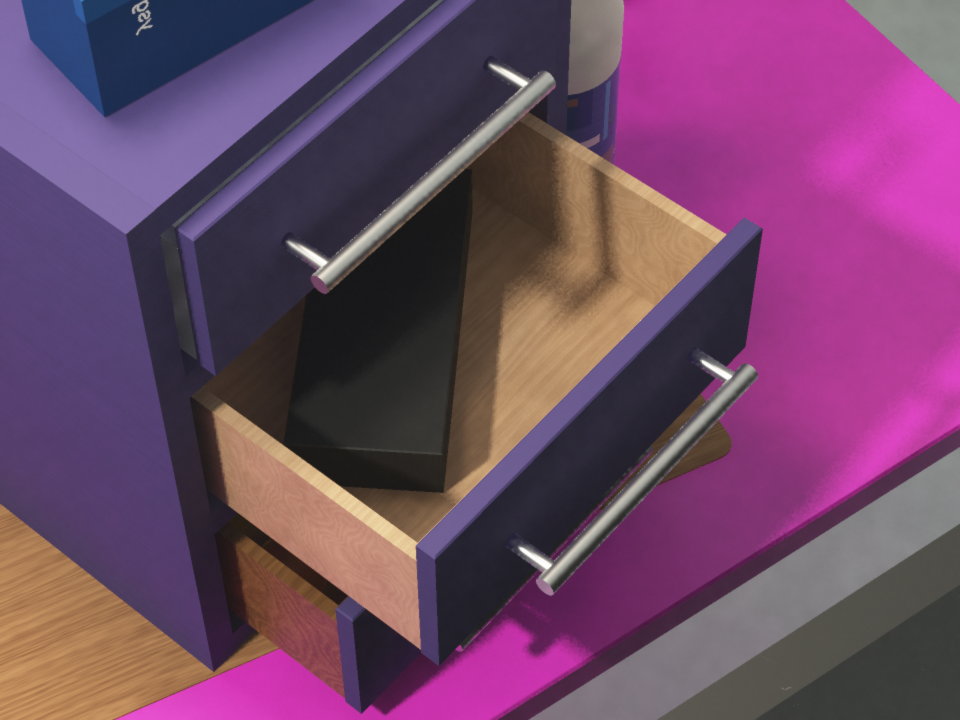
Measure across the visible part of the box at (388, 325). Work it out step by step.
True size ≈ 8.4 cm
Opposite edges: (303, 317), (459, 333)
Apparent size = √((459 - 303)² + (333 - 317)²) = 157 px
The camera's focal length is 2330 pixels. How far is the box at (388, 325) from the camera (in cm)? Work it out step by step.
Depth = focal length · true size / apparent size = 2330 · 8.4 / 157 = 124.7 cm
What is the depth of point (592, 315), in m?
1.292
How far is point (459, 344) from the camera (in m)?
1.280
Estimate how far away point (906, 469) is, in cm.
142.1
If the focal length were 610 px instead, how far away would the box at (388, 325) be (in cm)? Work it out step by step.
Depth = focal length · true size / apparent size = 610 · 8.4 / 157 = 32.6 cm
